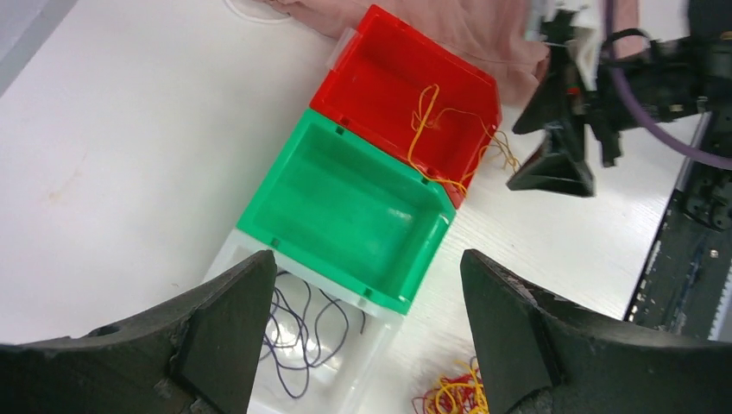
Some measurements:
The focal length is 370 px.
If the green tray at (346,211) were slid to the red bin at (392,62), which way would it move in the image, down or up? up
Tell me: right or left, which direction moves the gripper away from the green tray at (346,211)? right
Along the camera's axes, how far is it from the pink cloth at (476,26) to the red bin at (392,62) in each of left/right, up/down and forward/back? left 0.097 m, then down 0.052 m, then back 0.025 m
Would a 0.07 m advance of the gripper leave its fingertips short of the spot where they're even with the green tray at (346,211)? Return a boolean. true
